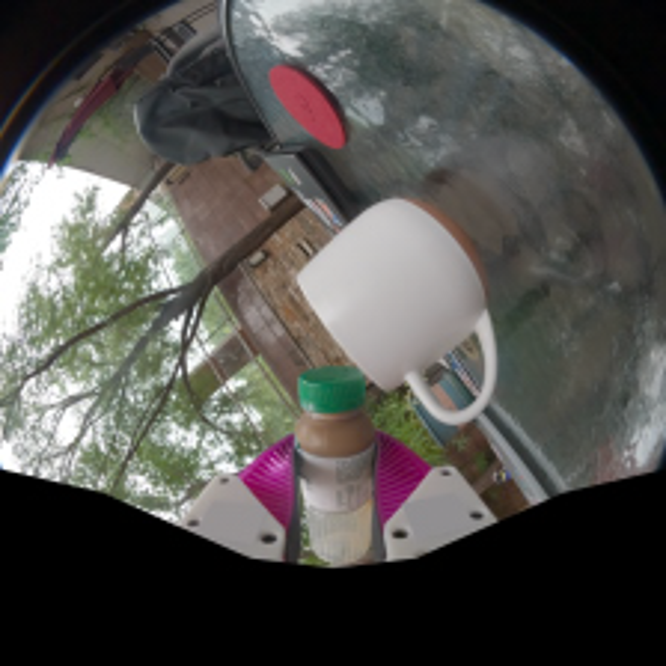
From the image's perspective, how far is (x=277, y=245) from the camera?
3.826m

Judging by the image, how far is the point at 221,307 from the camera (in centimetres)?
400.3

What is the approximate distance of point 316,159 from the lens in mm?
360

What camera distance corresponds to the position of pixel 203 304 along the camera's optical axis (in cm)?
406.2

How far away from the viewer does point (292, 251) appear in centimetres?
374.3

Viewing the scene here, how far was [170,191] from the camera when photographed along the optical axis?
4787 mm

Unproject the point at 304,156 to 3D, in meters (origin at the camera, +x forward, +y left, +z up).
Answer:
(0.362, 0.048, 0.295)

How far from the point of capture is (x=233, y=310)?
12.936 ft

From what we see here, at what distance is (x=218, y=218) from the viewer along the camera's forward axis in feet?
14.143

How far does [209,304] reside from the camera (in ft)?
13.401
